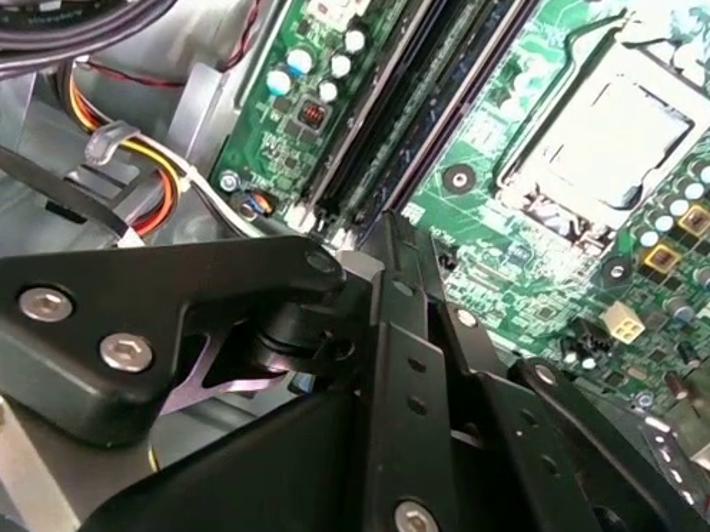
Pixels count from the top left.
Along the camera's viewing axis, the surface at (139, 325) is 8 cm out.
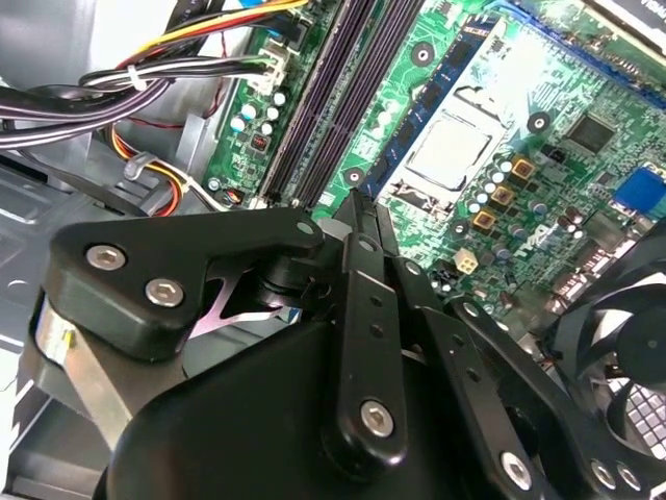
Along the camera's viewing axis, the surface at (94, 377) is 7 cm out.
